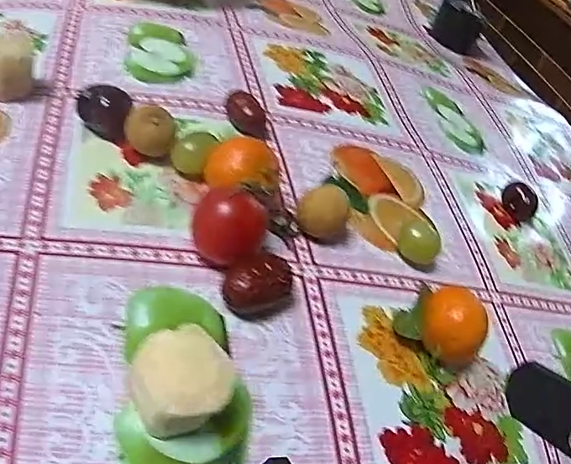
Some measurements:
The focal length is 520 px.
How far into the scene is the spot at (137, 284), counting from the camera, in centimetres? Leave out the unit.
19.8
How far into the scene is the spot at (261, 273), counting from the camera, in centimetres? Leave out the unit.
20.3
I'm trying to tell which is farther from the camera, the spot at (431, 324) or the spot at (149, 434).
spot at (431, 324)
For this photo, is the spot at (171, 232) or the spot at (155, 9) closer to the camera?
spot at (171, 232)
